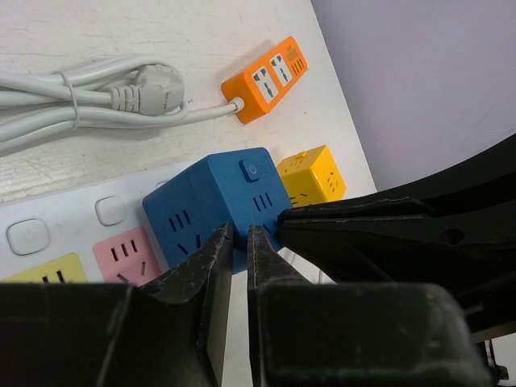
Compute the offset of the blue cube plug from the fingertips (where they meet when closed) in the camera frame, x right, y down, z forward, in cm.
=> (-0.3, -2.1, 0.9)
